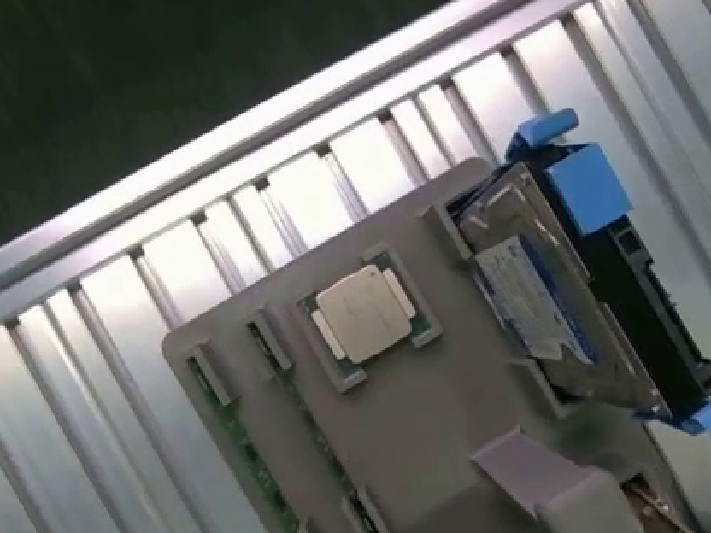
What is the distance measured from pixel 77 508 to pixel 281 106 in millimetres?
252

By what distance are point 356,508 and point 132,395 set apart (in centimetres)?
13.9

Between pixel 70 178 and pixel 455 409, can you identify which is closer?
pixel 455 409

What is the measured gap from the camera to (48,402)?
369 millimetres

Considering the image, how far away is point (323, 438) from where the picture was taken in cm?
36.0

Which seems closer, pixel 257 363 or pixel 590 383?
pixel 590 383

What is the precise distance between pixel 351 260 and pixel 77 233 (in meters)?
0.154

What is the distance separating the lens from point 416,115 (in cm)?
38.9

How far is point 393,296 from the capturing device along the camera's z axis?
35.7cm

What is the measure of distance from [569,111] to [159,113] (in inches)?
44.33

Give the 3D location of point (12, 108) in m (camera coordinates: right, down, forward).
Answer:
(-0.621, -0.286, 1.232)

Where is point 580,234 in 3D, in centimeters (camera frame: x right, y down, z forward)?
(7.5, -1.0, 22.5)

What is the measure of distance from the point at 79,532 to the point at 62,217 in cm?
17.6

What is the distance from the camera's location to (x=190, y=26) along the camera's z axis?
49.59 inches

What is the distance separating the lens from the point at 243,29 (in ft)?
4.140

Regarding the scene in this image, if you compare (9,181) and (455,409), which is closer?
(455,409)

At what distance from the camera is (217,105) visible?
124.3 centimetres

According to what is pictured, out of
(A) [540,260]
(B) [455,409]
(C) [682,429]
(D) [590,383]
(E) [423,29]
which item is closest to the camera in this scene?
(C) [682,429]

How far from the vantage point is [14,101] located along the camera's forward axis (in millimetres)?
1234

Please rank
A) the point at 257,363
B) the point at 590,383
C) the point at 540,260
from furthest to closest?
the point at 257,363, the point at 590,383, the point at 540,260

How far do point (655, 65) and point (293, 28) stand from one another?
96.8 centimetres

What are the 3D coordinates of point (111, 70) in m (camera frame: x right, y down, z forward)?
(-0.443, -0.355, 1.245)

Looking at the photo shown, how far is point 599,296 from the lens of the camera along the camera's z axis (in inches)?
8.88
